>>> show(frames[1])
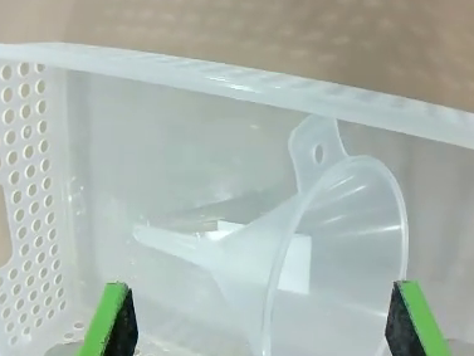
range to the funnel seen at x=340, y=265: 22 cm
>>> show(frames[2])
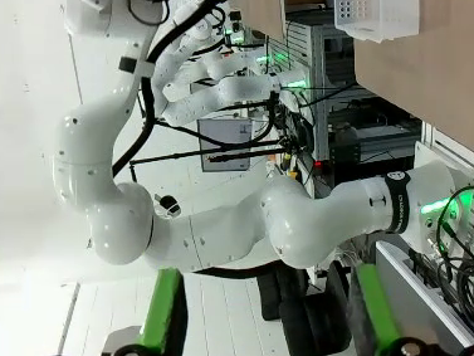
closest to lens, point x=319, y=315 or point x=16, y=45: point x=319, y=315
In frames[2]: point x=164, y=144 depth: 413 cm
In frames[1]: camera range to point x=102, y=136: 25 cm
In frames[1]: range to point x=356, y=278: 22 cm
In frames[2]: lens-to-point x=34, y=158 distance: 406 cm
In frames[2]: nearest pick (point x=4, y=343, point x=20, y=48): point x=4, y=343
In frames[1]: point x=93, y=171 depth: 26 cm
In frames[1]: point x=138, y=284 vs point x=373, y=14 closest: point x=373, y=14
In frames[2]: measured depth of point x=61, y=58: 375 cm
